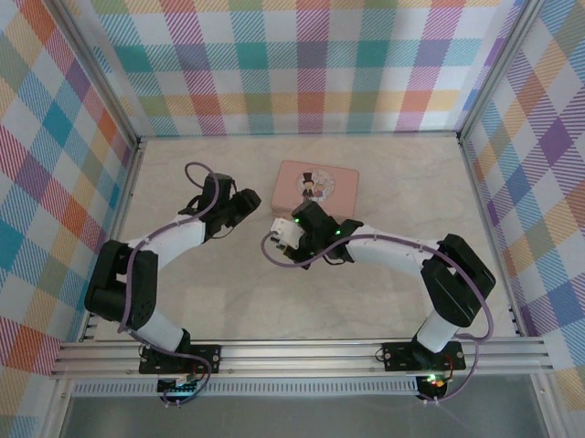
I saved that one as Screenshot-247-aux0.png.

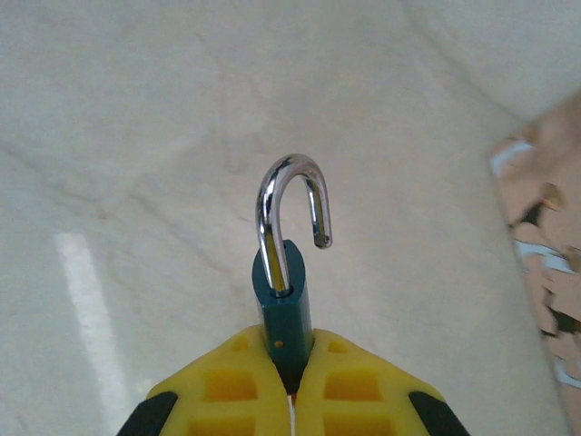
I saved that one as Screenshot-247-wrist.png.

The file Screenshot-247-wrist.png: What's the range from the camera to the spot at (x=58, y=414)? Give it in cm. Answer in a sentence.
The spot at (x=58, y=414) appears at a camera distance of 15.9 centimeters.
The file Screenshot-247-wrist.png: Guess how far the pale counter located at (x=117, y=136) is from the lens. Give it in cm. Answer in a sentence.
The pale counter located at (x=117, y=136) appears at a camera distance of 18.8 centimeters.
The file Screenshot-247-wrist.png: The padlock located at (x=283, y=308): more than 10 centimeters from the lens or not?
No
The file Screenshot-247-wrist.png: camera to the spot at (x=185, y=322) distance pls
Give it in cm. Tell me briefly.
The scene depth at the spot at (x=185, y=322) is 17.1 centimeters.
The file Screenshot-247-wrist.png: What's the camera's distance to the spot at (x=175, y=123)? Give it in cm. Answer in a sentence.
The spot at (x=175, y=123) appears at a camera distance of 19.1 centimeters.
